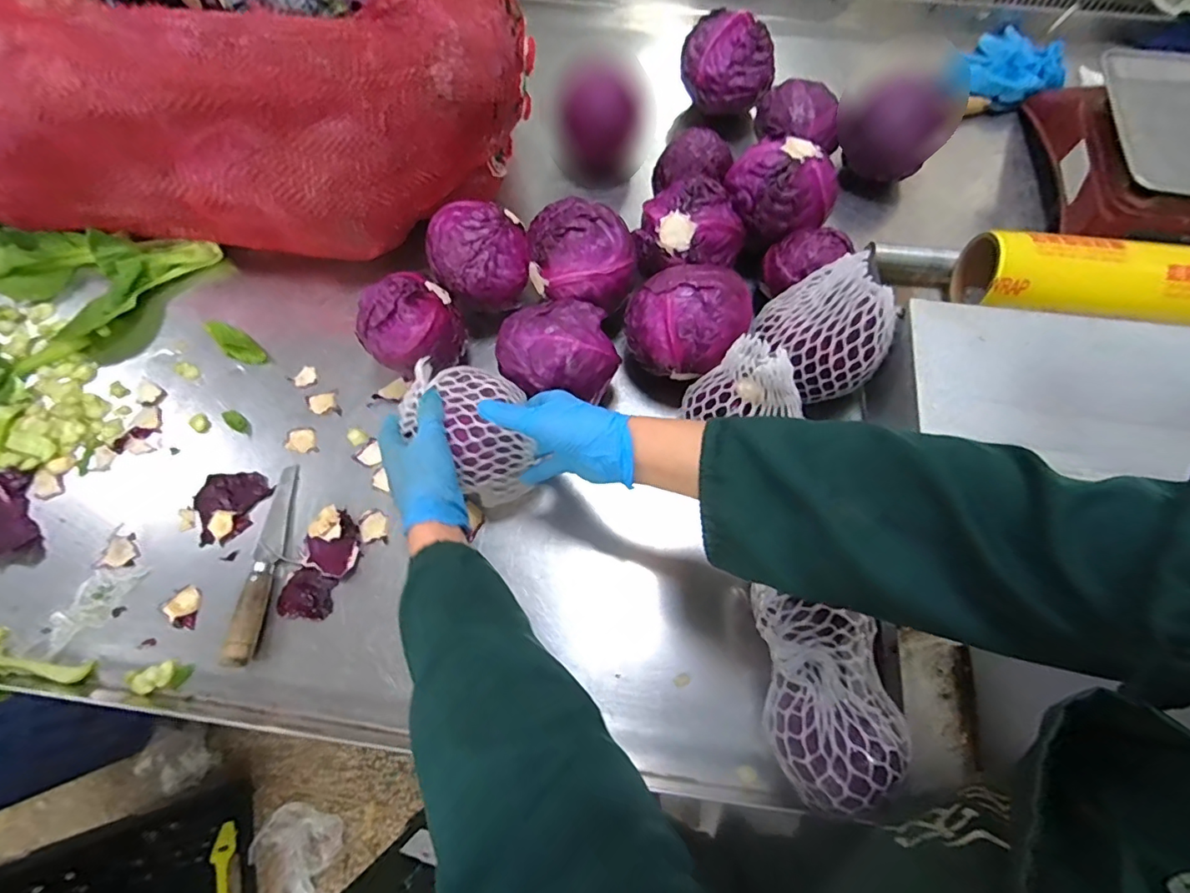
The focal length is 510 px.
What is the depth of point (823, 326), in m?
0.47
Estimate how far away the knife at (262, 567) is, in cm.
52.5
